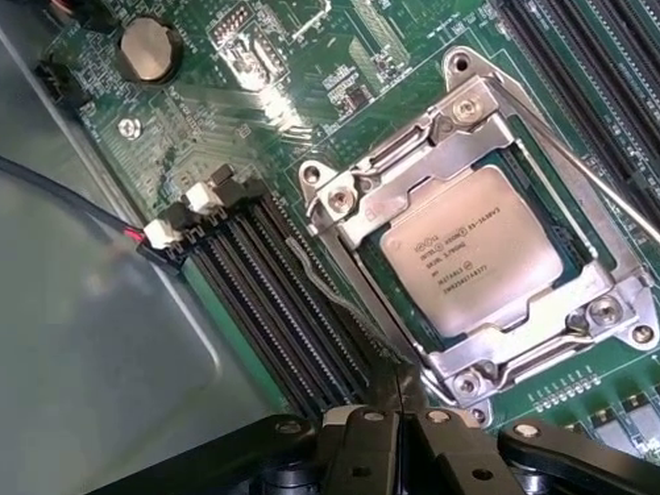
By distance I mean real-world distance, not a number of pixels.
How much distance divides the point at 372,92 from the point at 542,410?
112 millimetres

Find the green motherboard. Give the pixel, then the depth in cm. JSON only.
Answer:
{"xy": [330, 42], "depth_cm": 16.0}

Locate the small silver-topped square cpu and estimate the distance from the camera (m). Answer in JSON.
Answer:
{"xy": [472, 249], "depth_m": 0.150}

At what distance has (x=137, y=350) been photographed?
0.525ft

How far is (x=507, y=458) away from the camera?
0.100m

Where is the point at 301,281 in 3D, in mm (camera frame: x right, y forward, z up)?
(-10, 175, -11)

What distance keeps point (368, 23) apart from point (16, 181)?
0.116 metres

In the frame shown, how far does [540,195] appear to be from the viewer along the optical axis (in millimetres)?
145

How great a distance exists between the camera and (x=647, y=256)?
14.2 centimetres

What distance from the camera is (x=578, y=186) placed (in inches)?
5.60

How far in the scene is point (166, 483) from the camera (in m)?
0.088

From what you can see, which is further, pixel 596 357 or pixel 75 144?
pixel 75 144

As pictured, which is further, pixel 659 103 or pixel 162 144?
pixel 162 144

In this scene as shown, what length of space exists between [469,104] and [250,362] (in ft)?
0.378

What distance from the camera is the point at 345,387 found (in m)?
0.177

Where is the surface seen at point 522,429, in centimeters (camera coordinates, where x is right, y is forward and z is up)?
(4.0, 10.5, -3.8)

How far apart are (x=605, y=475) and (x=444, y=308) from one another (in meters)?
0.074

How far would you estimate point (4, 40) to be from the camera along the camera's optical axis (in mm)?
188

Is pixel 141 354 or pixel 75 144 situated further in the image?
pixel 75 144
